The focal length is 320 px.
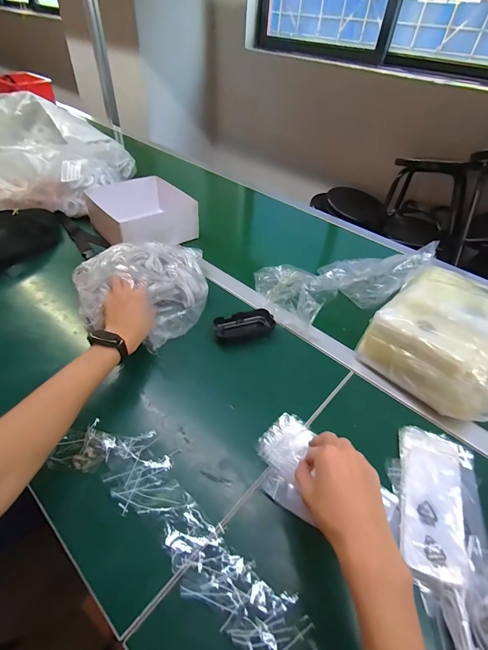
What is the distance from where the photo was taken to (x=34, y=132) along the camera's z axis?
1146mm

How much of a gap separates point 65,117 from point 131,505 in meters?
1.24

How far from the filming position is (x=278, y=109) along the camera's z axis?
202.6 cm

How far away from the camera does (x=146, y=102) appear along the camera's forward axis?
1.78 metres

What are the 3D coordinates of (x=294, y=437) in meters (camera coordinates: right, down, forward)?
(0.070, 0.157, 0.449)

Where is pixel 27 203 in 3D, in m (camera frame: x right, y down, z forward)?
(-0.507, -0.285, 0.755)

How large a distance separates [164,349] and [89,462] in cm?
20.7

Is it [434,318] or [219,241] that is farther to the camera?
[219,241]

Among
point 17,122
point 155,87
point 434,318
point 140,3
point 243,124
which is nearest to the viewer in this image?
point 434,318

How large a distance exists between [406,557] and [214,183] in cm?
242.9

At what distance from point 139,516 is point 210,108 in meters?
2.37

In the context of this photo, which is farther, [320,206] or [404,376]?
[320,206]

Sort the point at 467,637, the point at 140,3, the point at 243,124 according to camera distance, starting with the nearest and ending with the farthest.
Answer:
the point at 467,637
the point at 140,3
the point at 243,124

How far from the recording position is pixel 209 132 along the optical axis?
2.19 m

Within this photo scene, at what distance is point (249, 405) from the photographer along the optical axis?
1.852ft

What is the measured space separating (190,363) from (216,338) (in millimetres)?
63

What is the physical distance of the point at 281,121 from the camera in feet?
6.78

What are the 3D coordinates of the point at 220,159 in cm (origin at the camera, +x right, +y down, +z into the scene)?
(-16.8, -118.0, 229.0)

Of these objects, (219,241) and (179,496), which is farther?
(219,241)

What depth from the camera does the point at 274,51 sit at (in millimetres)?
1789

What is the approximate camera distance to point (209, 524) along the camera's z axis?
1.211 feet

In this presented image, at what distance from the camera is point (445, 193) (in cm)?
145.2

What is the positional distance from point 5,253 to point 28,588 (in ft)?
3.04
